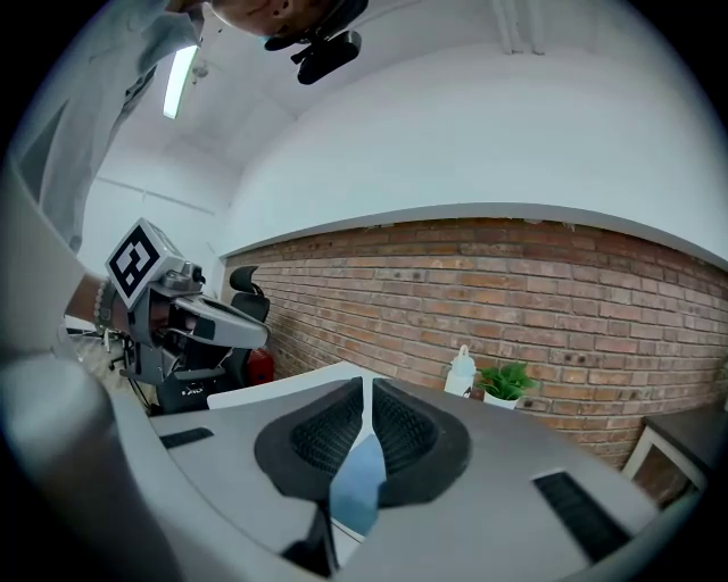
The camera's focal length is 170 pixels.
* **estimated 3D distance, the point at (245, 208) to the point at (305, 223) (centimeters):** 171.7
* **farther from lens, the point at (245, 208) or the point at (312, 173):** point at (245, 208)
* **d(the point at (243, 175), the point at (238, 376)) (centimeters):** 376.6
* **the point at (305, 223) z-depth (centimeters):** 99.3
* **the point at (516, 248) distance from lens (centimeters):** 50.6
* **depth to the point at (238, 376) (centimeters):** 80.8
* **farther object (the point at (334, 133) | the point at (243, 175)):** point at (243, 175)
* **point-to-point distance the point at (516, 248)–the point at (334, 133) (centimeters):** 140.8
